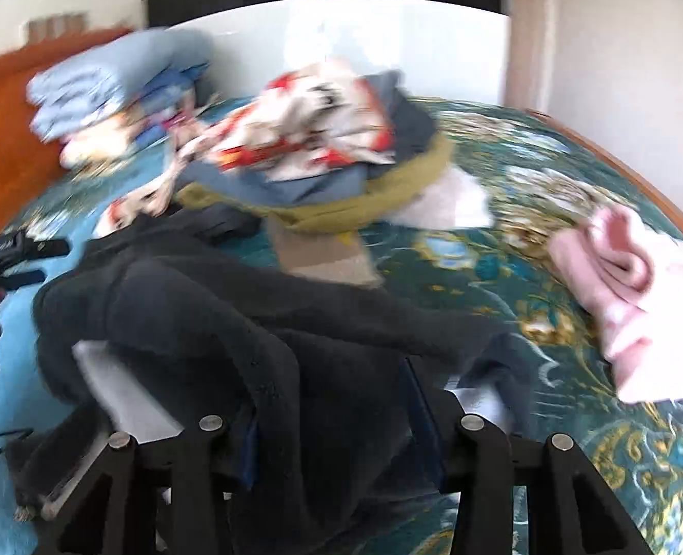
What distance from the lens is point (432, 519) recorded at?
5.50 inches

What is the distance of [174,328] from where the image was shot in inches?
4.94

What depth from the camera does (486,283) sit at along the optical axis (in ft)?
1.025

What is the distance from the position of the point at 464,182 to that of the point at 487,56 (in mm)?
1478

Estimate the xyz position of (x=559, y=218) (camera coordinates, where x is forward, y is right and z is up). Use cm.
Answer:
(44.7, 38.0, 10.5)

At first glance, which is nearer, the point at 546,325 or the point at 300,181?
the point at 546,325

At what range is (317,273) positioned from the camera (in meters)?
0.318

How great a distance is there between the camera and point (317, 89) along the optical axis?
0.249 metres

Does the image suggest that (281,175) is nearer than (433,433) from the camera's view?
No

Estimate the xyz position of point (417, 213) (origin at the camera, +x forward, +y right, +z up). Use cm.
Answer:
(37.0, 9.2, 7.7)

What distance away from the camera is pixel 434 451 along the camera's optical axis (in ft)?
0.217

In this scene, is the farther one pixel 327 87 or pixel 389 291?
pixel 389 291

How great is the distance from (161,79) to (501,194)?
1.145 m

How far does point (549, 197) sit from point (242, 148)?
56.8 centimetres

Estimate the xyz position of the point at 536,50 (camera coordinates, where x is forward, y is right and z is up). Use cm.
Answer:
(209.3, 196.3, 230.3)

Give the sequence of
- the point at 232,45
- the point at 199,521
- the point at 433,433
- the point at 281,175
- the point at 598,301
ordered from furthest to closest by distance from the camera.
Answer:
the point at 232,45 > the point at 281,175 > the point at 598,301 > the point at 433,433 > the point at 199,521

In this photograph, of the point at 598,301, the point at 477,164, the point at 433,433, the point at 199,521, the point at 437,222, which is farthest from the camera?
the point at 477,164

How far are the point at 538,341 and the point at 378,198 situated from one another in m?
0.229

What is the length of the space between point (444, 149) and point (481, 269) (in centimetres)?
22.1

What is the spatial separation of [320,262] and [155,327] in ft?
0.709

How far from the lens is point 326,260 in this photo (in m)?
0.332

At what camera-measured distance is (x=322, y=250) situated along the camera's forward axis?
345 millimetres

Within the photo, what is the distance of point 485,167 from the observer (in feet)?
1.993
